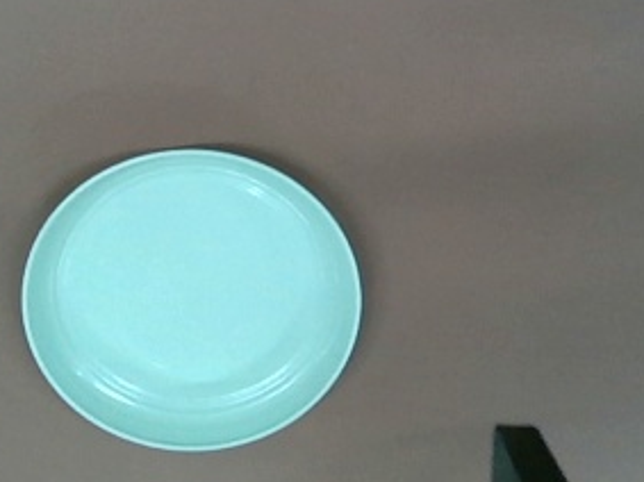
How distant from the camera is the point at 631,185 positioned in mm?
542

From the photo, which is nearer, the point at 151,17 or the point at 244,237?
the point at 151,17

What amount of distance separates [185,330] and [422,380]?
15.7 cm

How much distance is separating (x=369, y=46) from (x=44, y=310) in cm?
24.6

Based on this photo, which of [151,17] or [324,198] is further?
[324,198]

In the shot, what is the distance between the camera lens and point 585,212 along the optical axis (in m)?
0.55

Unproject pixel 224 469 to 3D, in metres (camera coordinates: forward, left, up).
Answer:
(0.604, 0.065, -0.149)

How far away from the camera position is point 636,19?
499mm

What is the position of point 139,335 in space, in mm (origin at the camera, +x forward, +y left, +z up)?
(552, 112, -57)

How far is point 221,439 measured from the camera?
0.57 m

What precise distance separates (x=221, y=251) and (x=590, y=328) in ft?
0.80

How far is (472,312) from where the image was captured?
57.0 centimetres

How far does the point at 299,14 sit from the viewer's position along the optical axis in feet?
1.58

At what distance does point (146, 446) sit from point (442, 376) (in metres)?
0.20

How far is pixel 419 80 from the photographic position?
50.4cm

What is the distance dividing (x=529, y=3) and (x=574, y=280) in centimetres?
18.1

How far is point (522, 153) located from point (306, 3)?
0.521ft

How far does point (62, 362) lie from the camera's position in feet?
1.78

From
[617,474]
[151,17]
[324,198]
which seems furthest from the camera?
[617,474]

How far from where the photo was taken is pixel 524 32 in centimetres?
49.7

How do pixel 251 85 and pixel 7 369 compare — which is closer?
pixel 251 85

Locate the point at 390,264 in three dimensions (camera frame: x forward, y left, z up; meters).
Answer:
(0.551, -0.042, -0.014)

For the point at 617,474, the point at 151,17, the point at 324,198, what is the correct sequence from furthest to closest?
the point at 617,474 > the point at 324,198 > the point at 151,17
